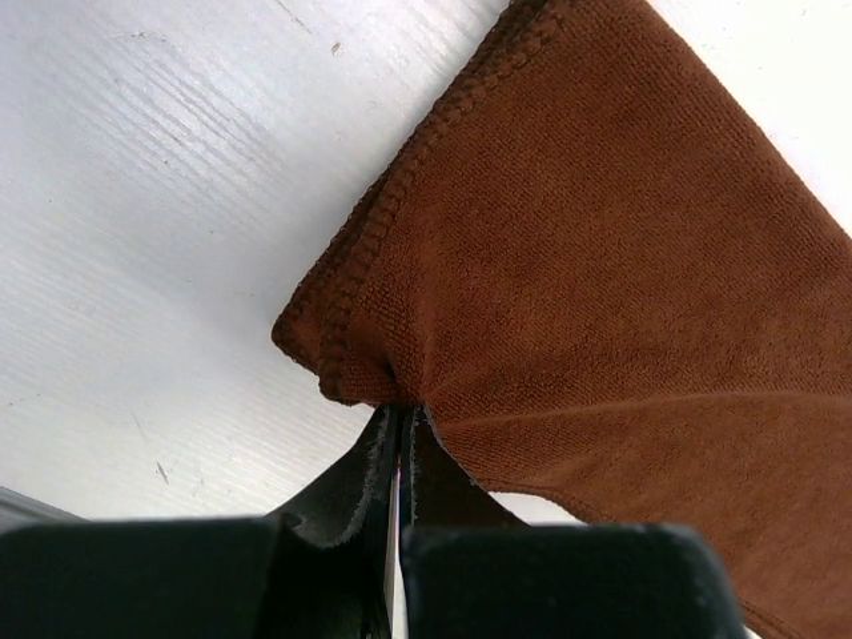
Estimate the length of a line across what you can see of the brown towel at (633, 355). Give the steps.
Physical size ~ 14.8 cm
Edge pixels: (552, 499), (761, 132)
Apparent size = sqrt((761 - 552)**2 + (499 - 132)**2) = 422 px
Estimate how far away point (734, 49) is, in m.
0.144
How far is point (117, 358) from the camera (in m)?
0.162
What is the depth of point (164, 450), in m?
0.180
